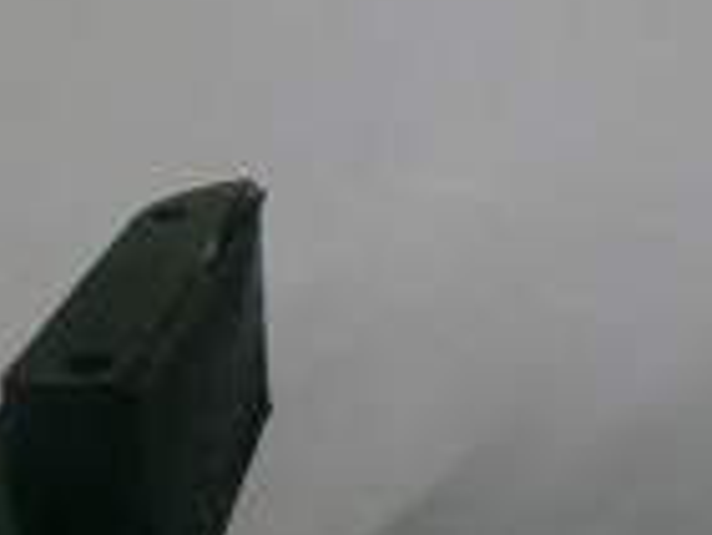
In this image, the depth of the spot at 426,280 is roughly 0.143 m.
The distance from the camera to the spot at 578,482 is 0.123 m.
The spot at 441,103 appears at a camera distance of 0.161 m.
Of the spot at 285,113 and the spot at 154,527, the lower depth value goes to the spot at 154,527.
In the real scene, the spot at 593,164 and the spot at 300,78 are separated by 0.047 m, point to point.
